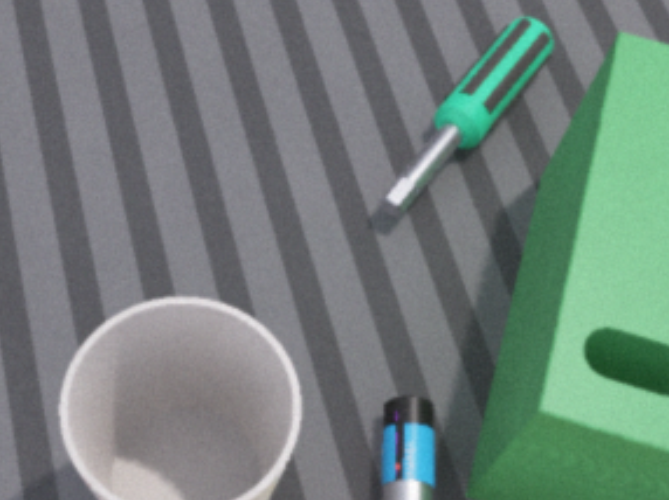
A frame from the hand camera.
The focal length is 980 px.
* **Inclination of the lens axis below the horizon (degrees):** 59
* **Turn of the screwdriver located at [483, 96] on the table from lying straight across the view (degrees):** 55
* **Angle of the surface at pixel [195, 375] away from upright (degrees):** 5
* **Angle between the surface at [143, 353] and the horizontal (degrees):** 86
